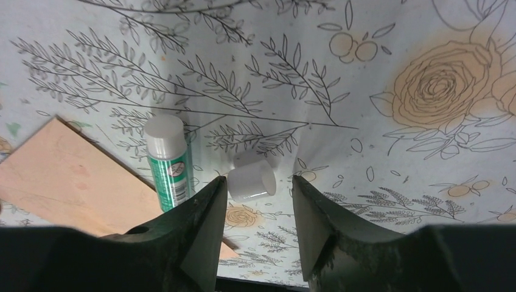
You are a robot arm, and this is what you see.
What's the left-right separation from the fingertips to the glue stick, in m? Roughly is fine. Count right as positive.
-0.04
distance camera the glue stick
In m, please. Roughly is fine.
0.12
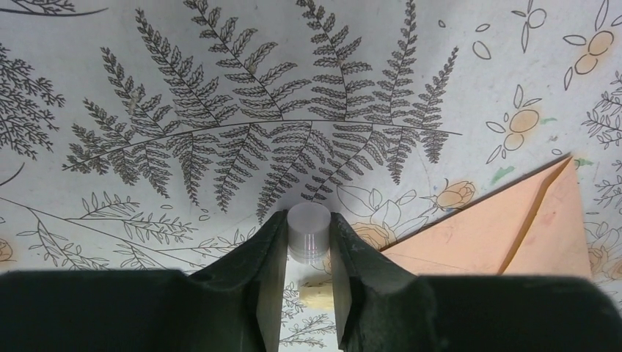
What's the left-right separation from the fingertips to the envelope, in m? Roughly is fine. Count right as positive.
0.11
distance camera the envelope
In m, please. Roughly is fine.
0.17
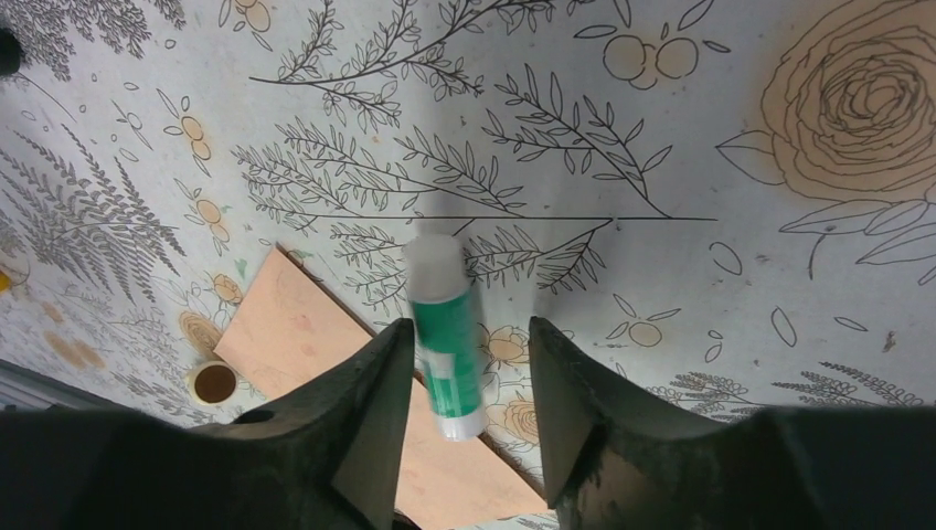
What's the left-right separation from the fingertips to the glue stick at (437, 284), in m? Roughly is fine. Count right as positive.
-0.01
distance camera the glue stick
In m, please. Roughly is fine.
0.14
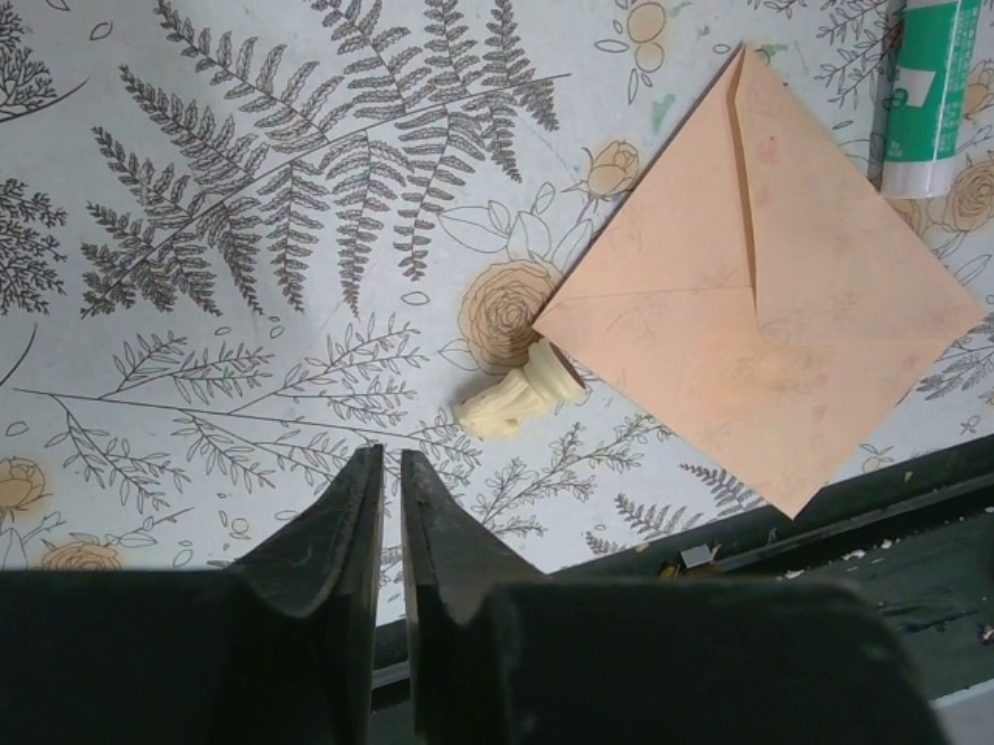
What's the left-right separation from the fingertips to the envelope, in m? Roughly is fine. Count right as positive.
0.13
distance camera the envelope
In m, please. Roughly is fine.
0.24
